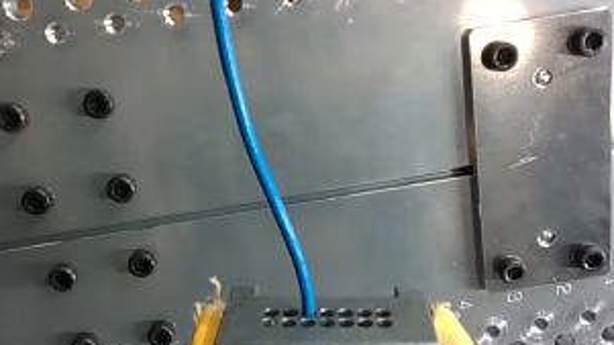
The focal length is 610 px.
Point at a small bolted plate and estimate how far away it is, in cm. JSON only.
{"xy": [541, 101], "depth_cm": 21.9}
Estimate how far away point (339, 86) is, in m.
0.218
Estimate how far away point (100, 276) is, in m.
0.236
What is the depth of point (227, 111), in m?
0.218
